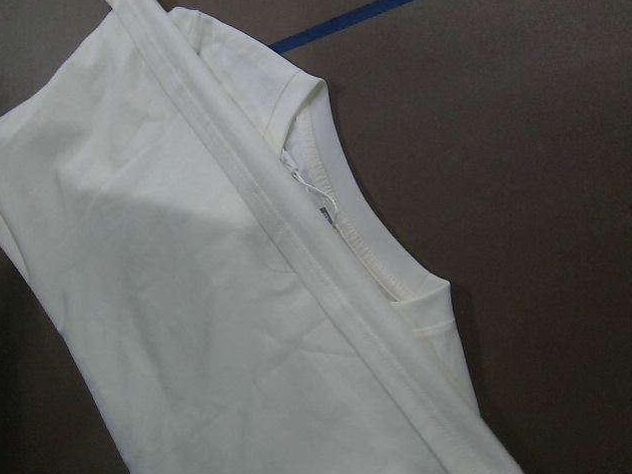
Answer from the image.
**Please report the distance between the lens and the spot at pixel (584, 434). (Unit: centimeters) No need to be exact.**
It's 26 centimeters away.

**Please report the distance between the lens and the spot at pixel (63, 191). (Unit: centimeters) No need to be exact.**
It's 44 centimeters away.

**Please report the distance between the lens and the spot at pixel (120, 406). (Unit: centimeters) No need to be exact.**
It's 39 centimeters away.

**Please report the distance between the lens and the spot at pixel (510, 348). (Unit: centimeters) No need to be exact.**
It's 28 centimeters away.

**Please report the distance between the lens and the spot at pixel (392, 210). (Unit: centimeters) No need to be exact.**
It's 31 centimeters away.

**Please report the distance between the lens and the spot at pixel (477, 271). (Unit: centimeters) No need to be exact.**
It's 29 centimeters away.

